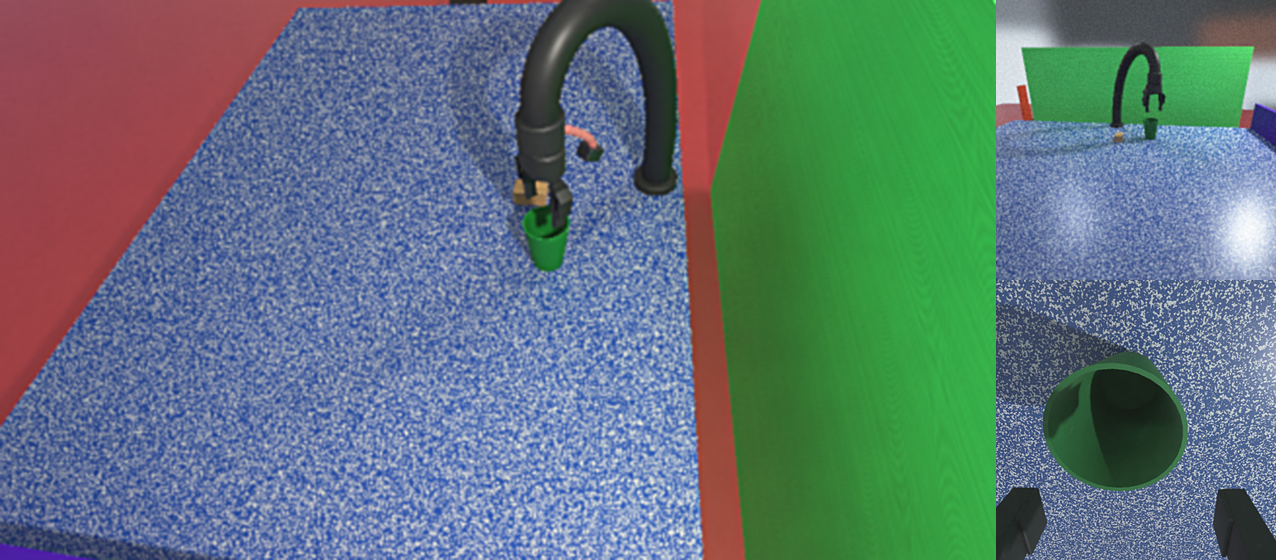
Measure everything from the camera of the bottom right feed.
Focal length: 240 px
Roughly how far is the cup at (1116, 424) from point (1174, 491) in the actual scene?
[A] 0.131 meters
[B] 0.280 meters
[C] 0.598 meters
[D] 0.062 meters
A
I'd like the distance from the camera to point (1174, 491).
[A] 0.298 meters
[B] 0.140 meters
A
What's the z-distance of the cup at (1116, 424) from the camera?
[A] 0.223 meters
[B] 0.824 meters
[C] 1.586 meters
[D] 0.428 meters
A
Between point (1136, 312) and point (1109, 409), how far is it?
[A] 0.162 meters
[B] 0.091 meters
B
